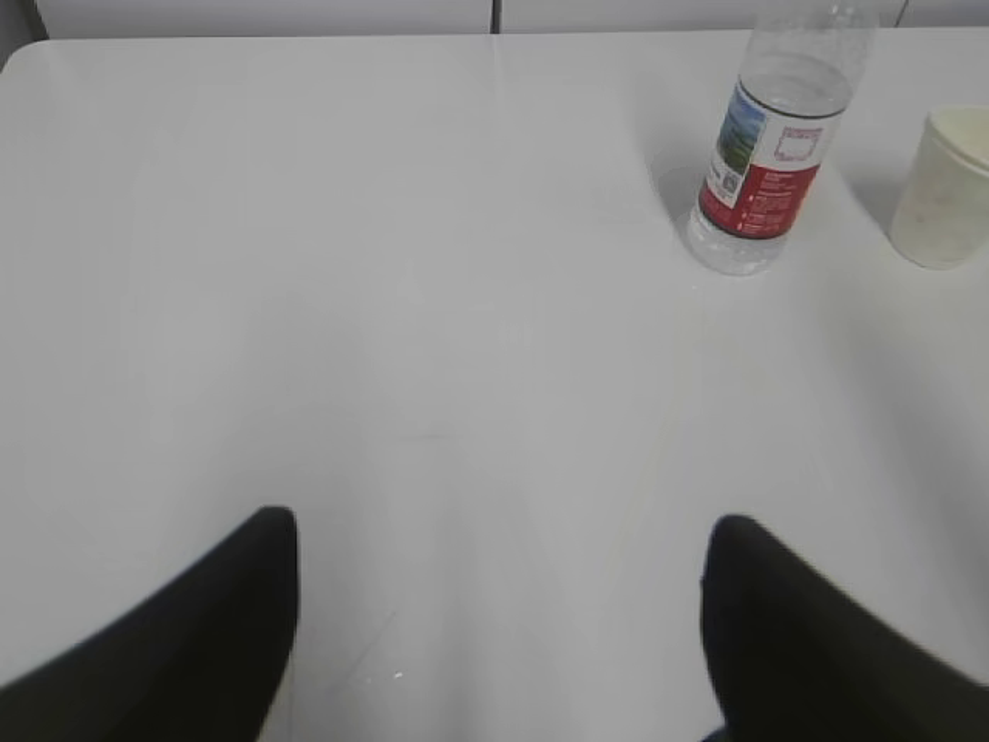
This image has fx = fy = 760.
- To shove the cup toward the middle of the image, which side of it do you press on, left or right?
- right
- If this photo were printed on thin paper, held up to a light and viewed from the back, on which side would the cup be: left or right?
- left
